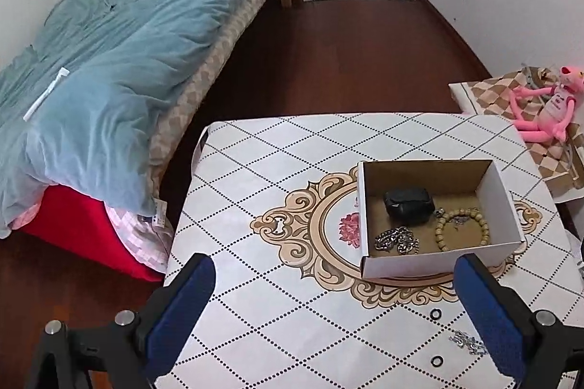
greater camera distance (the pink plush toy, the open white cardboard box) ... The pink plush toy.
